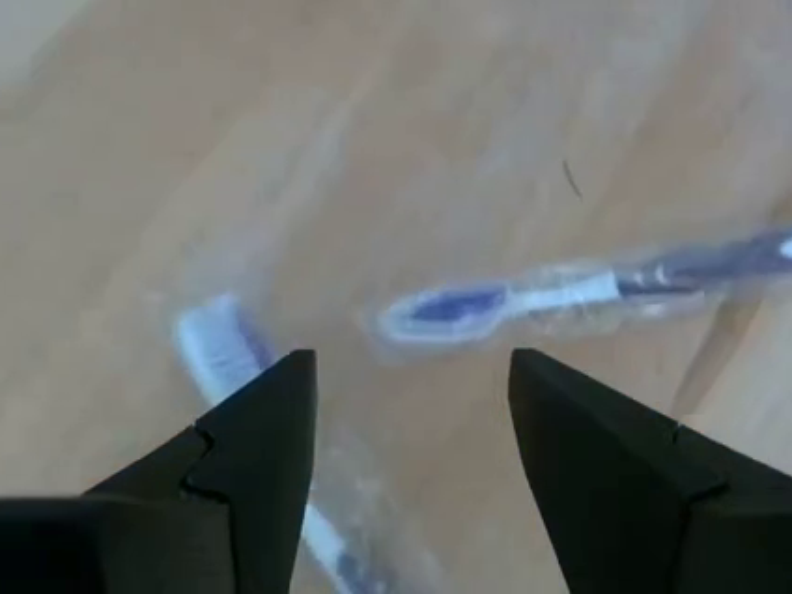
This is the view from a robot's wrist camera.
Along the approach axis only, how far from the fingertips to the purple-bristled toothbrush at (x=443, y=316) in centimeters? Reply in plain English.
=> Roughly 4.0 cm.
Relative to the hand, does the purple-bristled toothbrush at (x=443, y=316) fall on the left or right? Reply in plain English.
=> The answer is right.
